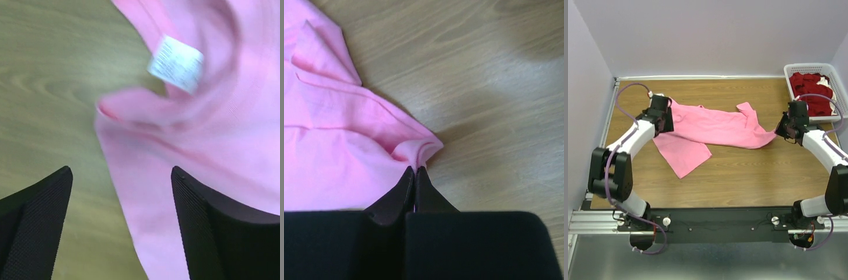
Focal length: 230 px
- the depth at the white label at (175, 63), in m?
- 0.184 m
- Could you tell me how far apart the white label at (175, 63) and the spot at (54, 260) really are, in m?
- 0.159 m
- Between the spot at (199, 33) and the spot at (109, 156), which is nearer the lens?
- the spot at (199, 33)
- Which is the more faraway one, the spot at (54, 260) or the pink cloth at (221, 145)?
- the pink cloth at (221, 145)
- Camera distance of the spot at (256, 65), in m?
- 0.183 m
